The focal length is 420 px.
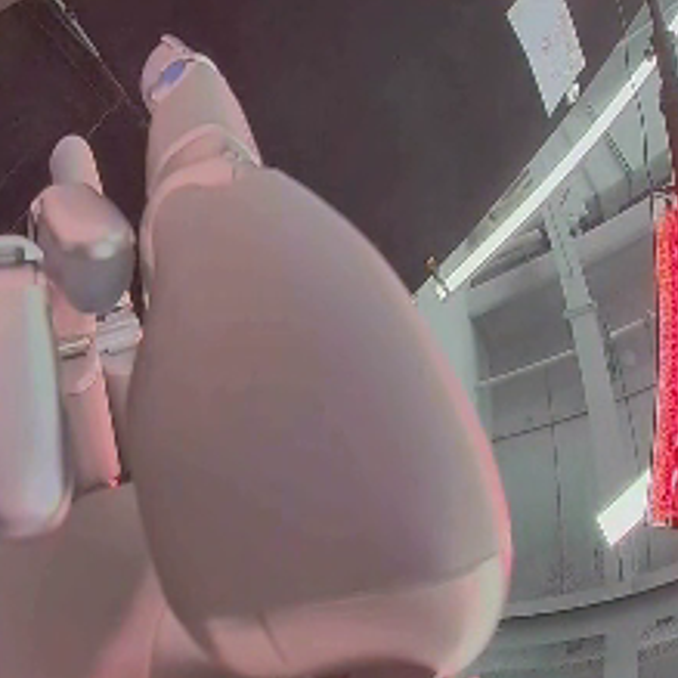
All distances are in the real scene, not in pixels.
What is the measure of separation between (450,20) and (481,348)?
7.612 ft

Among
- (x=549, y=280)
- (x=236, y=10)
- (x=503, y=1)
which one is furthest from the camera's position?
(x=549, y=280)

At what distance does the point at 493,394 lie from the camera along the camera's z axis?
3.04 meters

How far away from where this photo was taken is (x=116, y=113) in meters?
0.73

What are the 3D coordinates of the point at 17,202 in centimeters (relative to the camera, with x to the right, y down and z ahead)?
(-57.8, -18.4, 58.1)

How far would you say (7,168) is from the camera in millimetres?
558

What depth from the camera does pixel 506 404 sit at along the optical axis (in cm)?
298.5

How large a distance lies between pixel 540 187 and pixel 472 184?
1529 mm

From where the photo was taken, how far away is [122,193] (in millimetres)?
754

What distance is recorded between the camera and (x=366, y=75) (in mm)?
992

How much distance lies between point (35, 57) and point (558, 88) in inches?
56.54

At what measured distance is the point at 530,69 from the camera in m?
1.12

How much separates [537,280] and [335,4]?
2526 mm

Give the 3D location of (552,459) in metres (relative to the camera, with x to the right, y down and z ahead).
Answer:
(1.462, 0.679, 2.762)

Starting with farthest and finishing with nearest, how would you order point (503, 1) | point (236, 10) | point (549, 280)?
point (549, 280) → point (503, 1) → point (236, 10)

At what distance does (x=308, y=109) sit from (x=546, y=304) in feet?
8.30

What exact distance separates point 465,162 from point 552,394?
2.15 m

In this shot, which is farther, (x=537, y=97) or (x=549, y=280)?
(x=549, y=280)

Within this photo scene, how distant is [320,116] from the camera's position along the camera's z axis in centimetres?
100.1

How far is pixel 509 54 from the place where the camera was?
1078mm

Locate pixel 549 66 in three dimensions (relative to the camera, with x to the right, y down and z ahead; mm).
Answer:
(690, -605, 1131)
